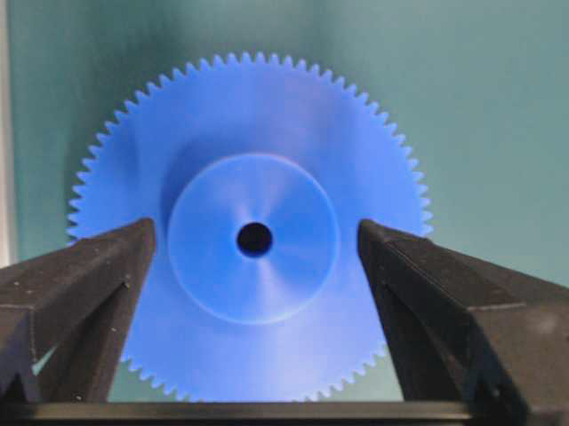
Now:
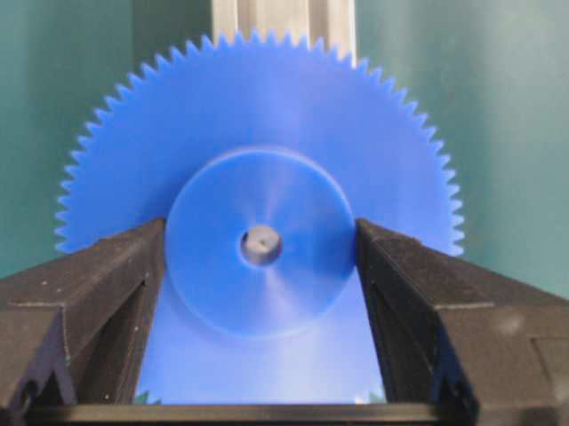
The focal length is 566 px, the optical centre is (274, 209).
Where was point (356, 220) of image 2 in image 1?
moved
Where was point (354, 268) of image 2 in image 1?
moved
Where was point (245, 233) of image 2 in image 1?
moved
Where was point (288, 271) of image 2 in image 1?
moved
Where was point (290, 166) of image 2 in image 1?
moved
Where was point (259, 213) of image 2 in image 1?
moved
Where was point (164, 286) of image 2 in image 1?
moved
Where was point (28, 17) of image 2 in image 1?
out of view
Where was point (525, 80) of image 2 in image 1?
out of view
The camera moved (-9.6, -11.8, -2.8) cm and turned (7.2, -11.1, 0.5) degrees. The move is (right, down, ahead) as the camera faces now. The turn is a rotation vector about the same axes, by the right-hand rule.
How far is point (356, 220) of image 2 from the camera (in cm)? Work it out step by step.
Same point in image 1: it moved, so can't triangulate
Depth by eye ≈ 16.0 cm
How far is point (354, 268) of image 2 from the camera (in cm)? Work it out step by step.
Same point in image 1: it moved, so can't triangulate
Depth by eye ≈ 14.8 cm
